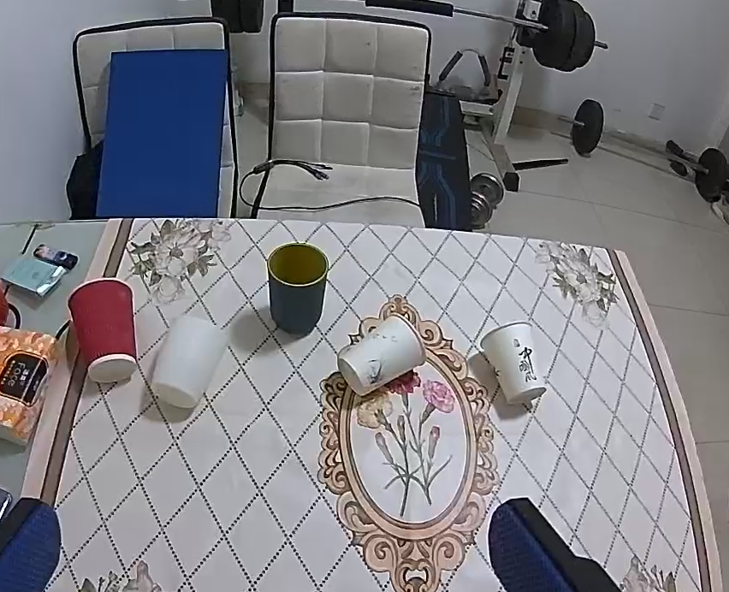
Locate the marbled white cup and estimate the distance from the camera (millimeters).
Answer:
(379, 354), 602 millimeters

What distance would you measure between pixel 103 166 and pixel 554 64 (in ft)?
5.792

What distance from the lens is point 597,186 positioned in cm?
238.3

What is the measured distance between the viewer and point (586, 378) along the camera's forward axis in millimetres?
695

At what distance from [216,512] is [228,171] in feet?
3.372

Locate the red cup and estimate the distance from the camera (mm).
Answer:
[103, 329], 562 mm

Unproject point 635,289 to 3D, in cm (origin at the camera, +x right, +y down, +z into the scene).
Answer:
(47.4, -2.1, 83.0)

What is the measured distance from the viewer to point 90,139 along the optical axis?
1244mm

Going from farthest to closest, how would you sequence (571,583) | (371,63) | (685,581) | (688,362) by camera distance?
(688,362), (371,63), (685,581), (571,583)

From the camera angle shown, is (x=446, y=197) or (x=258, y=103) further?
(x=258, y=103)

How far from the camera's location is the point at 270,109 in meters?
1.315

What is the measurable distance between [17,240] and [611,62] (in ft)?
8.896

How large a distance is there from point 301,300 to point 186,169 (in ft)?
2.281

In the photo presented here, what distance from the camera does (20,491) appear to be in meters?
0.476

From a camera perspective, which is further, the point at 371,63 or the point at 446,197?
the point at 446,197

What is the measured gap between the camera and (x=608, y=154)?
8.661 feet

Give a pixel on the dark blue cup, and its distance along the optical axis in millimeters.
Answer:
(299,289), 604 millimeters

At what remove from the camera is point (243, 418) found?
58.7 centimetres

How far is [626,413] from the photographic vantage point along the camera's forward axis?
2.185ft

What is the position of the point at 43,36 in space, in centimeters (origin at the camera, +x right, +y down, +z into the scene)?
(-68.0, -61.1, 91.4)
